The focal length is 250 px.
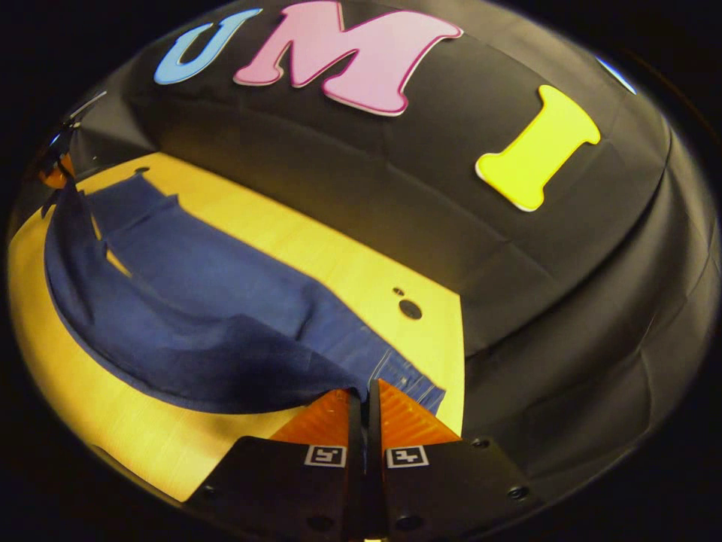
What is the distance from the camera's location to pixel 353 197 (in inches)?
19.19

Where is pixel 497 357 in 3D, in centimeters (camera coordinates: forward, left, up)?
(60.0, -41.3, -29.2)

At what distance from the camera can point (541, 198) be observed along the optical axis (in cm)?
33.5

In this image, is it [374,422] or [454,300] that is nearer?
[374,422]

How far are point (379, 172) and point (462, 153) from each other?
0.163 meters

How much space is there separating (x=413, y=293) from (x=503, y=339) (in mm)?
388

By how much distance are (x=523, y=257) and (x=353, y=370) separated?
17.48 inches

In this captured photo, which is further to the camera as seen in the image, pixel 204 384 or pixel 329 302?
pixel 329 302

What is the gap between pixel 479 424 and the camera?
1.772 ft

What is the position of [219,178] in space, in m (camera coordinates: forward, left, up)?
(0.566, 0.409, 0.307)

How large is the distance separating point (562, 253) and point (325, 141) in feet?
1.888

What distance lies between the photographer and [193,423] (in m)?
0.156

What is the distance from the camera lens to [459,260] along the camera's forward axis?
51.8 centimetres

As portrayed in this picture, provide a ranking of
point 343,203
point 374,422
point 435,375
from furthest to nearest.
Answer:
1. point 343,203
2. point 435,375
3. point 374,422

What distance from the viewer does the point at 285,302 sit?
35.0cm

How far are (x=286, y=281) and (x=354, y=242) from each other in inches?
9.79

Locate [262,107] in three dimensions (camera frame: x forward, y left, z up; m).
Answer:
(0.368, 0.209, 0.399)

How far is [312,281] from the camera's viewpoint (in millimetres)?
396

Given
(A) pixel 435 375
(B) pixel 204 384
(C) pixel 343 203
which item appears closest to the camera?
(B) pixel 204 384

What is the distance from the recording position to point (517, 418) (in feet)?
1.519

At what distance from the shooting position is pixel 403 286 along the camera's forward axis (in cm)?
52.5

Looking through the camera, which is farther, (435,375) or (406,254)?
(406,254)

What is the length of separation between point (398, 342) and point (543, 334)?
0.454m
